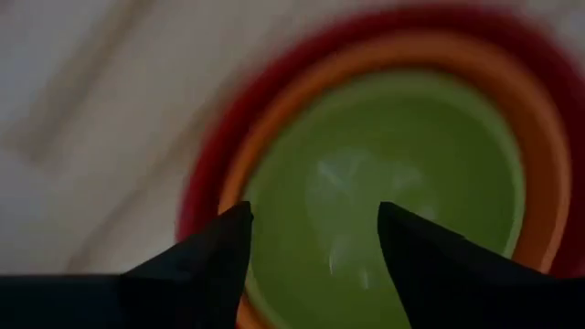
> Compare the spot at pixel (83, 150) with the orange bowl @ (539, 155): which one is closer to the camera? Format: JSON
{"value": "orange bowl @ (539, 155)"}
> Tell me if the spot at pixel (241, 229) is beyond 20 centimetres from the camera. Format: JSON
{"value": false}
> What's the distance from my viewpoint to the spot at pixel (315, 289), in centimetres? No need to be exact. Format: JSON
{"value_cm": 21}
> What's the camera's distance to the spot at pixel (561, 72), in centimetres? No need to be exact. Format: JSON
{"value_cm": 17}
